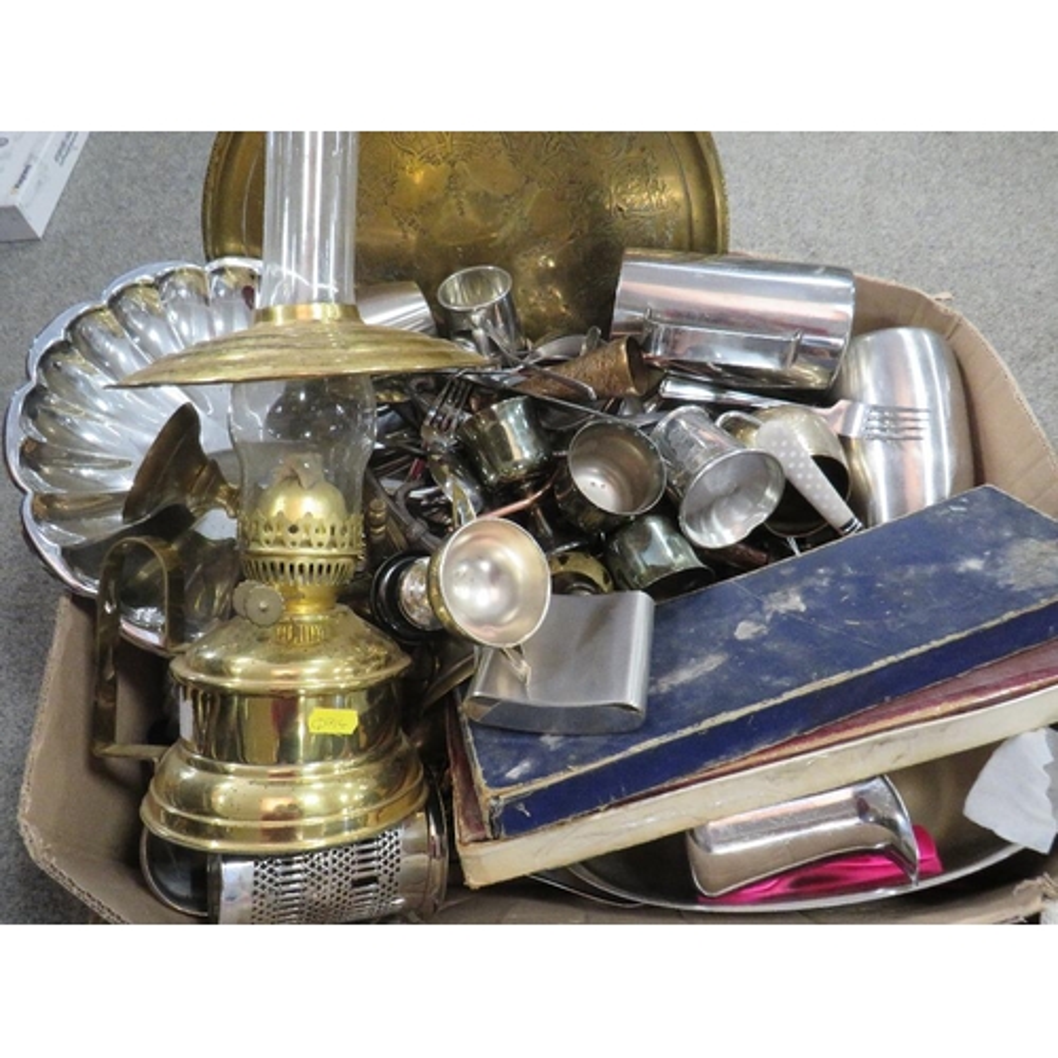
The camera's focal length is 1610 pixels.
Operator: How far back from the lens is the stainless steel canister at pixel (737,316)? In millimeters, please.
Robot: 927 millimeters
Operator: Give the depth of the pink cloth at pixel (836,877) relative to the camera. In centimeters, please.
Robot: 81.3 centimeters
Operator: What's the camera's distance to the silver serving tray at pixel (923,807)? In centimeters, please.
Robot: 86.6 centimeters
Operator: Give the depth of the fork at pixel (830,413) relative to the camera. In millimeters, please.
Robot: 936 millimeters
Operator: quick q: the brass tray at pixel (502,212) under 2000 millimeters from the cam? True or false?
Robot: true
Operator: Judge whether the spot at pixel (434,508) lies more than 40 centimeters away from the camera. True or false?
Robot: true
